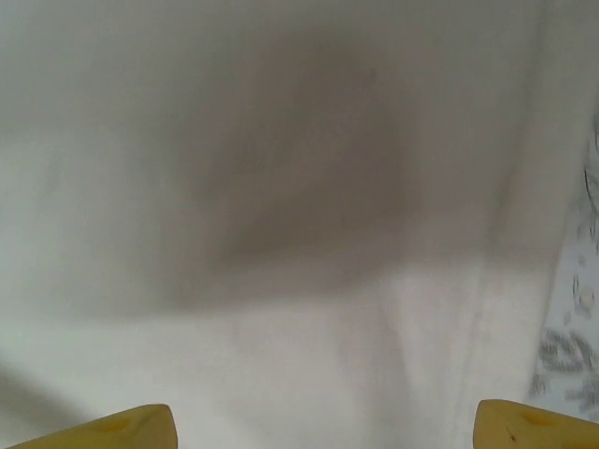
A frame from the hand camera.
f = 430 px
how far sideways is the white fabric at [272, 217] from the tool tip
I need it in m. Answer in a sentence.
To line the gripper up with the white fabric at [272, 217], it needs to move 0.016 meters left.
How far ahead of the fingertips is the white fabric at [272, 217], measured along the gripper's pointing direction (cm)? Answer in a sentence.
Counting only the direction the gripper points, the white fabric at [272, 217] is ahead of the jaw tips by 5.7 centimeters.
